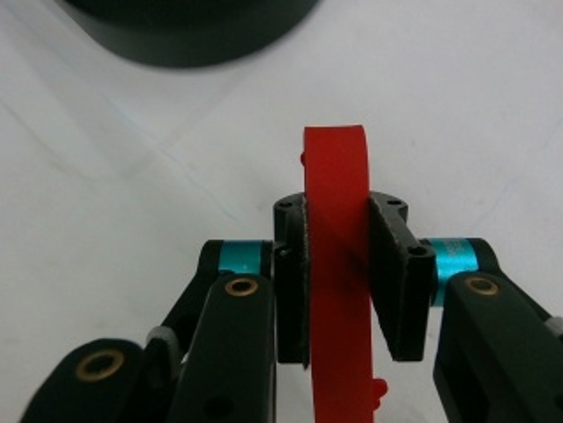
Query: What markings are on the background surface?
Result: It has faint thin lines and smudges.
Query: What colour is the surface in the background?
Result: The surface is white or pale grey.
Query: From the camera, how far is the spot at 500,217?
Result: 6 in
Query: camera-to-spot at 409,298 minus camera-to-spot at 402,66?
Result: -4 in
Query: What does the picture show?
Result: A black robotic gripper holds a flat red strip-like object above a pale surface, with part of a dark rounded object at the top.
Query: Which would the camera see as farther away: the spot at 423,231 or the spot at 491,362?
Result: the spot at 423,231
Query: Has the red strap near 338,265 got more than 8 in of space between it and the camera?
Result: no
